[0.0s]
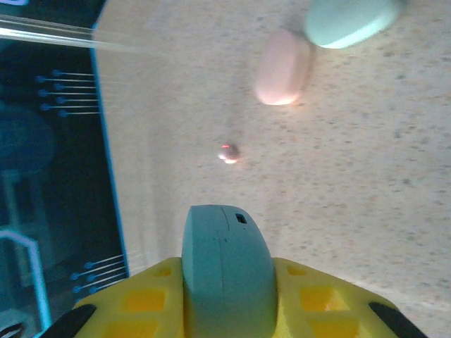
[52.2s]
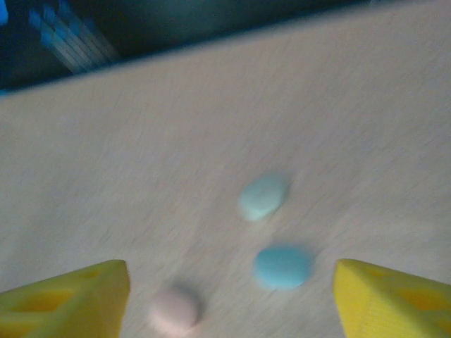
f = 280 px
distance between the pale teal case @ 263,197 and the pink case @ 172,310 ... 174 mm
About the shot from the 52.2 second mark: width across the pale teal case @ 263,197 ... 43 mm
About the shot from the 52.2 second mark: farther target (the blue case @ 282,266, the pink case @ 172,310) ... The pink case
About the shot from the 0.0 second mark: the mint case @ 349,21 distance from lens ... 169 mm
